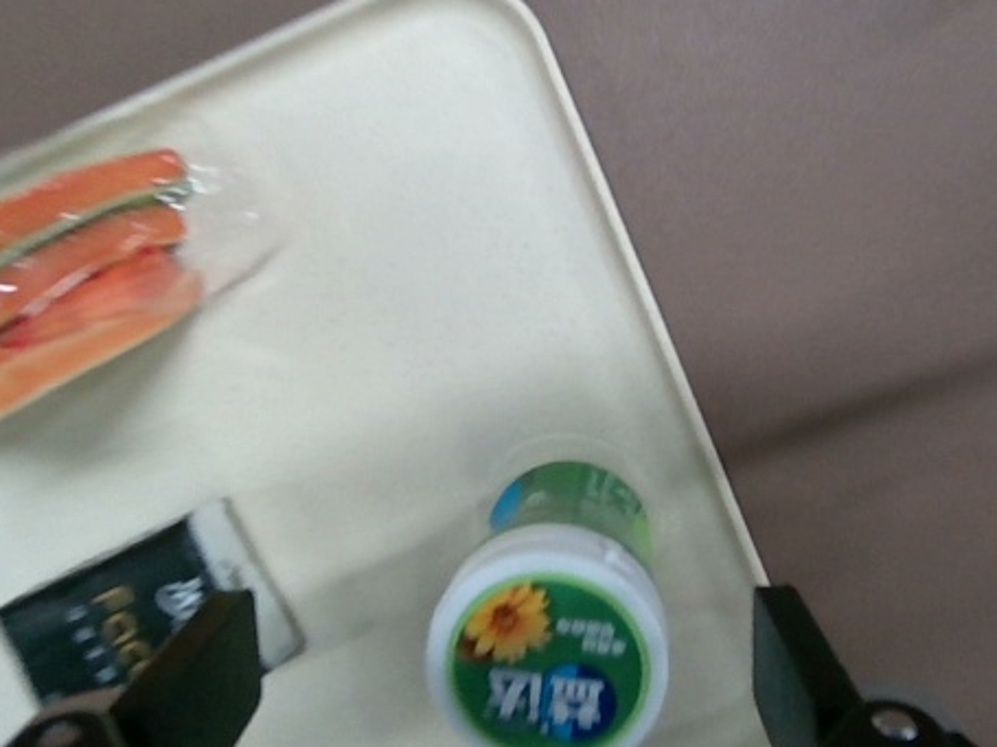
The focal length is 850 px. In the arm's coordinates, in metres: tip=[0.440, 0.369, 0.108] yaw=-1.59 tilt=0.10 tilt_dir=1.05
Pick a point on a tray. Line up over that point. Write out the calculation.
Tray: at (448, 327)
Where the gripper would land: (533, 542)
Gap right in the image ≈ -0.038 m
Gap up in the image ≈ 0.038 m
Image right, in the arm's axes = (cos(yaw), sin(yaw)) = (cos(-1.59), sin(-1.59)) = (-0.019, -1.000)
Image up, in the arm's axes = (-sin(yaw), cos(yaw)) = (1.000, -0.019)
Move = gap right × image right + gap up × image up = -0.038 × (-0.019, -1.000) + 0.038 × (1.000, -0.019) = (0.039, 0.037) m
New position = tip + move = (0.440, 0.369) + (0.039, 0.037) = (0.479, 0.406) m
Distance to move = √(0.039² + 0.037²) = 0.054 m
Lined up before moving (within 0.02 m)? 0.054 ≥ 0.02, so no
